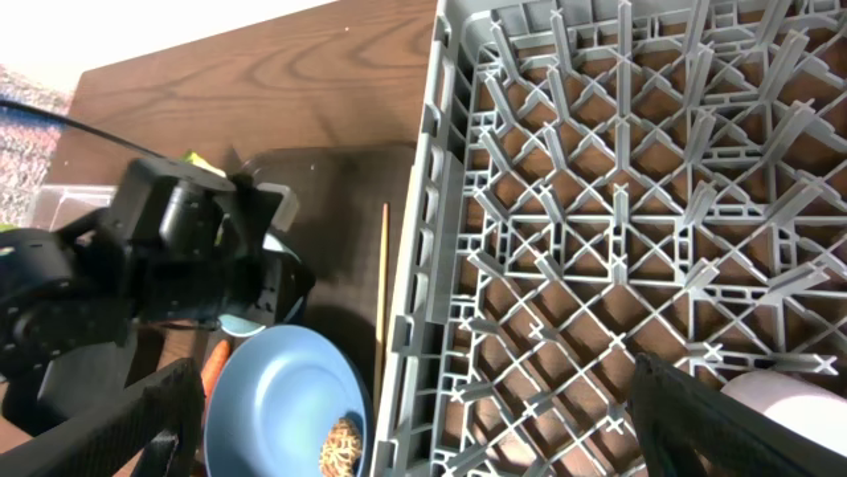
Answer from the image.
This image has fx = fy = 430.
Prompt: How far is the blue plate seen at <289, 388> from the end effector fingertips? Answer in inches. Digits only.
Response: 17.1

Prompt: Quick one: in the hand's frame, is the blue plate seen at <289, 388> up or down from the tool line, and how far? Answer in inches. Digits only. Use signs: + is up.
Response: -11.2

